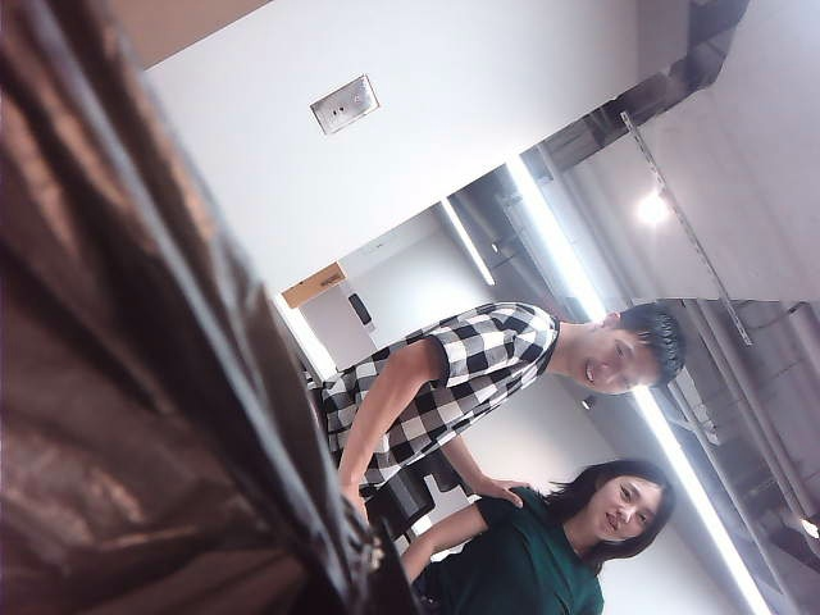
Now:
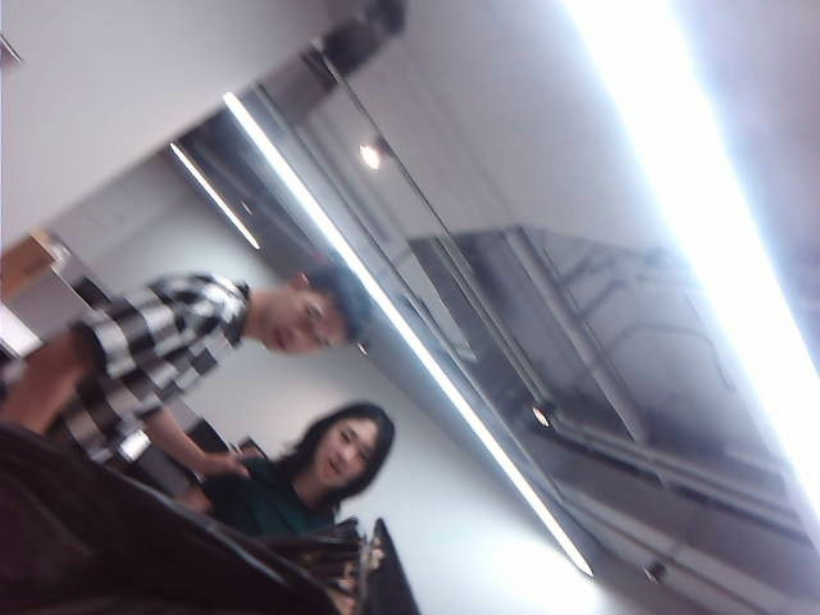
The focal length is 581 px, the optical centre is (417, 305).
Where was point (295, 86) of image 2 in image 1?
[568, 137]
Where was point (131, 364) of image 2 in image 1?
[465, 378]
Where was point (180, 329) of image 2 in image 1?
[508, 352]
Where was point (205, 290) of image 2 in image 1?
[531, 319]
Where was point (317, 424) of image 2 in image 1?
[588, 470]
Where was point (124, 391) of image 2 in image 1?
[452, 402]
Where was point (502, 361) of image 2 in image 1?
[751, 450]
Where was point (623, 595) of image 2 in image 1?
out of view
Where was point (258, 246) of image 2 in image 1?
[492, 282]
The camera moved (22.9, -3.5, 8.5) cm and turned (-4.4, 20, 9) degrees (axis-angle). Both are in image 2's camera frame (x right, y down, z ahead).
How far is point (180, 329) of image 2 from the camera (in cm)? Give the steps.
Same point in image 1: (508, 352)
Lens distortion: small
With the camera's turn undone = (508, 352) rotated by (4.4, -20, -9) degrees = (307, 308)
Shift in x = 307 - 180 = 127 px
Pixels from centre = 307 - 417 = -110 px
Depth = (focal length * move right - pixels from centre * move ahead) / shift = (581 * 22.9 - (-110) * 8.5) / 127 = (13304.9 - (-935)) / 127 = 14239.9 / 127 = 112.1 cm
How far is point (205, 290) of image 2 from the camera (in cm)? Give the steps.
Same point in image 1: (531, 319)
Lens distortion: small
With the camera's turn undone = (531, 319) rotated by (4.4, -20, -9) degrees = (324, 272)
Shift in x = 324 - 205 = 119 px
Pixels from centre = 324 - 417 = -93 px
Depth = (focal length * move right - pixels from centre * move ahead) / shift = (581 * 22.9 - (-93) * 8.5) / 119 = (13304.9 - (-790.5)) / 119 = 14095.4 / 119 = 118.4 cm
